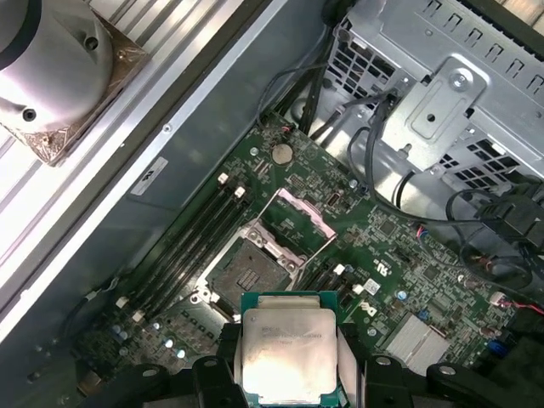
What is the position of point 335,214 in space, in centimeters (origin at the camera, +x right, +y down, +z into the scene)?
(6.3, 0.7, 32.4)

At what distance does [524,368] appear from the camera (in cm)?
26.4

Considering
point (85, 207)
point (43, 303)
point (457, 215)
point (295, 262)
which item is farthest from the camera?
point (457, 215)

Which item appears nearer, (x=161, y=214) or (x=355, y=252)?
(x=161, y=214)

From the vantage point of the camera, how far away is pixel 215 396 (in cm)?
9.2

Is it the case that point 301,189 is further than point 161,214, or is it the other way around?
point 301,189

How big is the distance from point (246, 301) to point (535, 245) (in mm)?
224

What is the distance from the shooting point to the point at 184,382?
0.106 m

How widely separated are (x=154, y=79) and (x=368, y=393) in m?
0.359

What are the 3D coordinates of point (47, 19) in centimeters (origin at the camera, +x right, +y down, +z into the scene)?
(-18.6, -15.8, 27.8)

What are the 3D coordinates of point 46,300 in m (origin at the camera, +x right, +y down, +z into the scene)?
(-0.147, 0.061, 0.219)

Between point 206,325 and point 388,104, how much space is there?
0.829 feet

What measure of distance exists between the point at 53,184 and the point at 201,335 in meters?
0.224

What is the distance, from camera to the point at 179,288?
0.321 meters

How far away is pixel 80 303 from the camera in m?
0.271

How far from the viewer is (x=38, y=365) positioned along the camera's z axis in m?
0.246

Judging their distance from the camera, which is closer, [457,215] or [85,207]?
[85,207]

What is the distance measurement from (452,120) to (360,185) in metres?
0.099

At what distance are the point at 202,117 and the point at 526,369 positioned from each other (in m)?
0.309

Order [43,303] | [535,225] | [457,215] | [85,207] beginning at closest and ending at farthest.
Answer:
[85,207] < [43,303] < [535,225] < [457,215]

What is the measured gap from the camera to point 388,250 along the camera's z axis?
12.61 inches

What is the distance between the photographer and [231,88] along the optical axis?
0.733 ft

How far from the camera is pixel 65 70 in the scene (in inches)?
11.96
